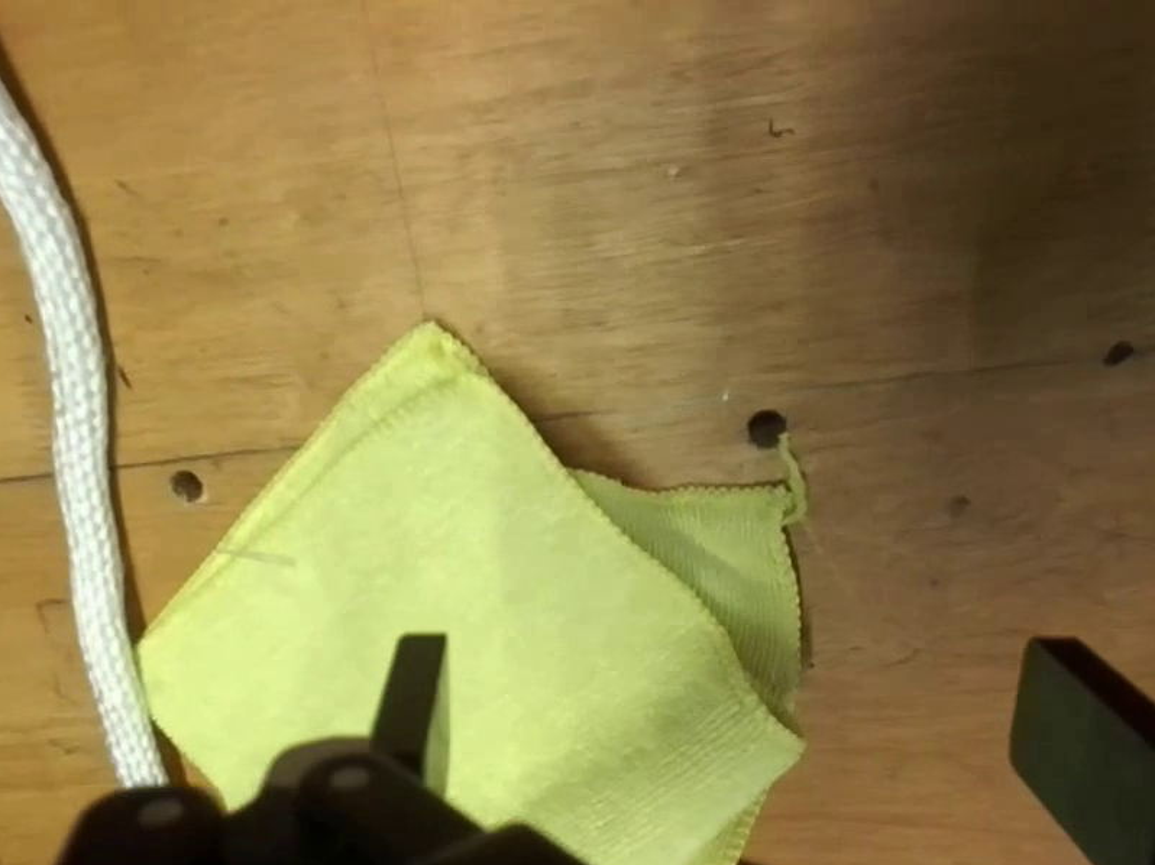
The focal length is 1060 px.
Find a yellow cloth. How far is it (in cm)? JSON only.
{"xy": [605, 590], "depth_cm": 25.5}
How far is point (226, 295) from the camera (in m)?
0.276
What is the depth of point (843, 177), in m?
0.235
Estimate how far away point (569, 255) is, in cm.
25.4
